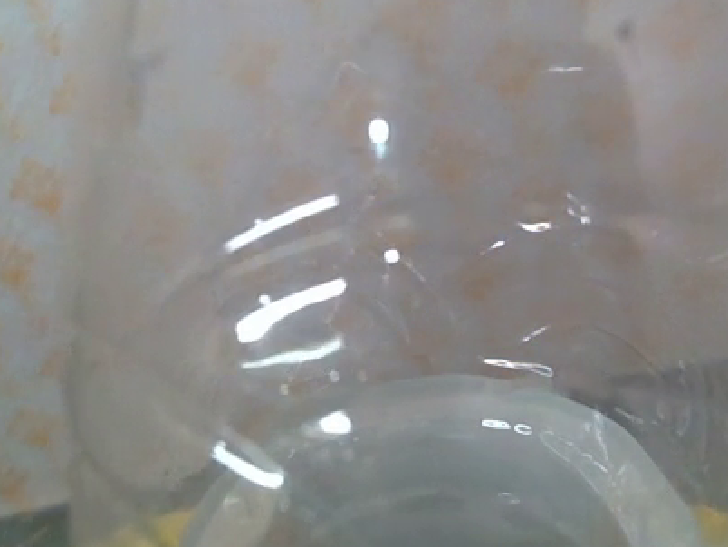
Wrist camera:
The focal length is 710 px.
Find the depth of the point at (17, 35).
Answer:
Roughly 23.8 in
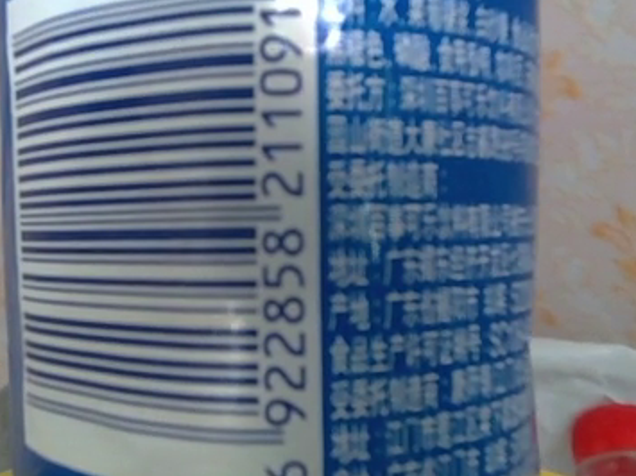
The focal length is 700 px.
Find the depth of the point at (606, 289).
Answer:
Roughly 12.7 in
